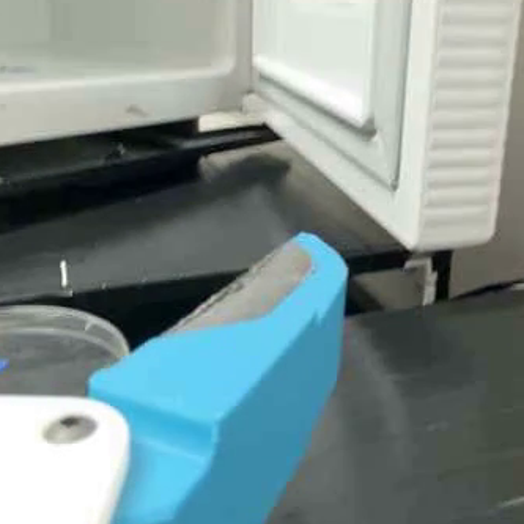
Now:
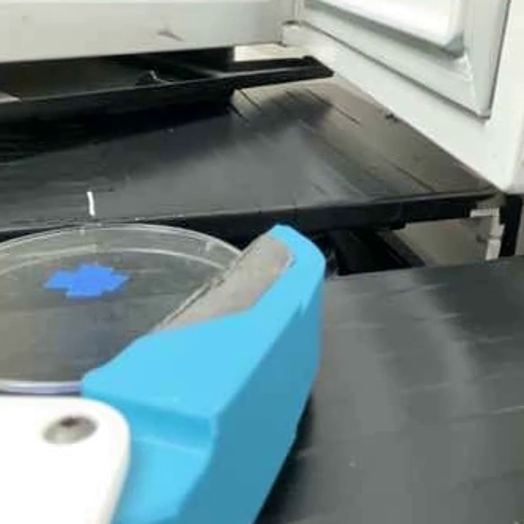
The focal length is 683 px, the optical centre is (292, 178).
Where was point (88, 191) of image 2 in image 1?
[62, 262]
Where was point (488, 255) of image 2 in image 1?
[425, 300]
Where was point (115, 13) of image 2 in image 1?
[85, 96]
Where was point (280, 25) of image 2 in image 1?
[240, 95]
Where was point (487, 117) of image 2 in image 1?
[396, 187]
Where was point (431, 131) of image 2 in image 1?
[359, 196]
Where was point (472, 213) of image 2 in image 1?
[406, 264]
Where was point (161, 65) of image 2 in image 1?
[132, 137]
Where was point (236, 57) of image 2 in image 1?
[201, 126]
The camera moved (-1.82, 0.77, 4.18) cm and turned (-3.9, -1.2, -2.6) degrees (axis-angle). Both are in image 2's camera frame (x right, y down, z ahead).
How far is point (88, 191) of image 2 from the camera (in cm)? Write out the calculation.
Same point in image 1: (62, 262)
Lens distortion: small
Without the rotation = (62, 262) rotated by (3.9, 1.2, 2.6) degrees = (77, 205)
Parallax in y = 205 - 191 = 14 px
Pixels from centre = 205 - 178 = 27 px
Depth = (focal length * move down - pixels from centre * move ahead) / parallax = (683 * 0.77 - 27 * 4.18) / 14 = (525.91 - 112.86) / 14 = 413.05 / 14 = 29.5 cm
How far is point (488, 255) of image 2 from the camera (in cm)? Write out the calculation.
Same point in image 1: (425, 300)
Lens distortion: small
Without the rotation = (425, 300) rotated by (3.9, 1.2, 2.6) degrees = (434, 259)
Parallax in x = 434 - 488 = -54 px
Pixels from centre = 434 - 292 = 142 px
Depth = (focal length * move right - pixels from centre * move ahead) / parallax = (683 * (-1.82) - 142 * 4.18) / (-54) = (-1243.06 - 593.56) / (-54) = -1836.62 / (-54) = 34.0 cm
